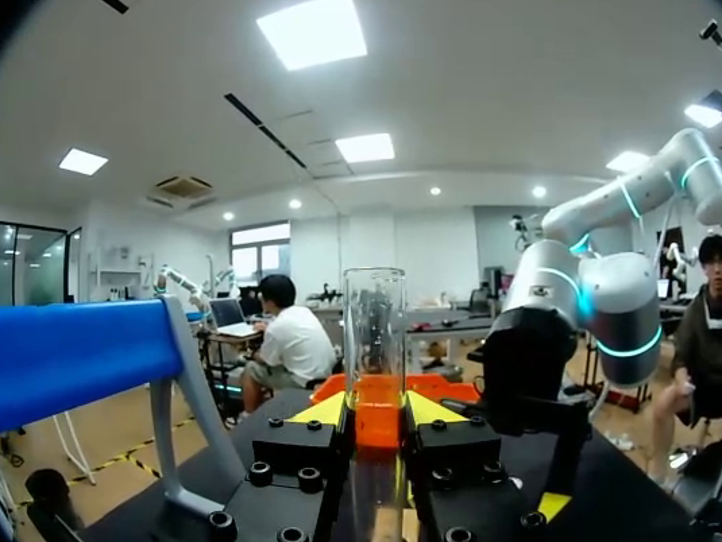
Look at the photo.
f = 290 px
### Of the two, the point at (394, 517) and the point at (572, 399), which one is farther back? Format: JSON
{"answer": "point at (572, 399)"}

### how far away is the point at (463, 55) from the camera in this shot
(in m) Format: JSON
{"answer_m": 1.57}

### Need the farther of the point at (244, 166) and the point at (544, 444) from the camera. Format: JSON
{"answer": "point at (244, 166)"}

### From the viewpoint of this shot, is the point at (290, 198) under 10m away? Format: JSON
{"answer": true}

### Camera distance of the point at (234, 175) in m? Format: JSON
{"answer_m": 3.50}

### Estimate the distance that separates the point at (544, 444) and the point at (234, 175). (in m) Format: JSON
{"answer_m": 4.09}

